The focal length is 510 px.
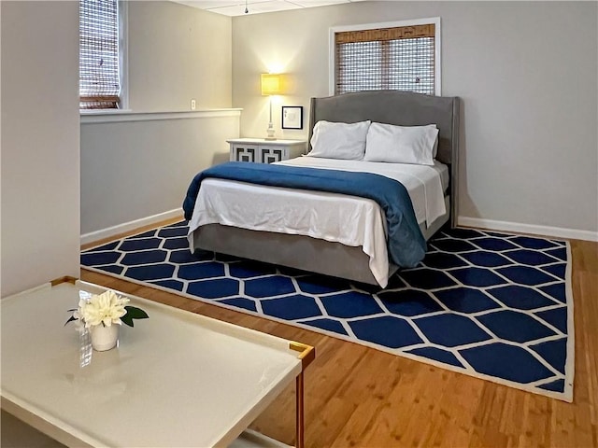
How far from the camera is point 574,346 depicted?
8.34 feet

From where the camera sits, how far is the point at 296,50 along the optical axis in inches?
221

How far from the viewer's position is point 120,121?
4.54 meters

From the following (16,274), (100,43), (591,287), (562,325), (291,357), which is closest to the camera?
(291,357)

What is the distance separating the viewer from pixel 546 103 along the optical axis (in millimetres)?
4445

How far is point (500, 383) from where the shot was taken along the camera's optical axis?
2.21m

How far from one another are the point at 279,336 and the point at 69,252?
1.12 metres

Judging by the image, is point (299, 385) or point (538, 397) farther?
point (538, 397)

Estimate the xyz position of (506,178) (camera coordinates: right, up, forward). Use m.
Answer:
(1.94, 0.42, 4.72)

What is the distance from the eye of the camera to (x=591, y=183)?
14.3 ft

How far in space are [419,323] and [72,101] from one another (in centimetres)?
204

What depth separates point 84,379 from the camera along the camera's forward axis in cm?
140

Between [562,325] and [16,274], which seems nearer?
[16,274]

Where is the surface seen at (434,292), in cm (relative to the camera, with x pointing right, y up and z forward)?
(87, -44, 324)

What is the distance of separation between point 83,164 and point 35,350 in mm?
3057

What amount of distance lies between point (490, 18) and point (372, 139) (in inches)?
58.9

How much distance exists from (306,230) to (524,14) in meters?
2.89

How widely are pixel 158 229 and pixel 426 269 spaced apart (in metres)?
2.57

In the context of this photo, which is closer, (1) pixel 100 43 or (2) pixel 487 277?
(2) pixel 487 277

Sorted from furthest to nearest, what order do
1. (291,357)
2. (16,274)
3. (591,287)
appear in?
(591,287), (16,274), (291,357)

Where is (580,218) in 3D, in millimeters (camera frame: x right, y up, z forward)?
(2491, 45, 4473)

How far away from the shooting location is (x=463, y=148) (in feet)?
15.9

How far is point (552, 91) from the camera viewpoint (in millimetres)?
4402
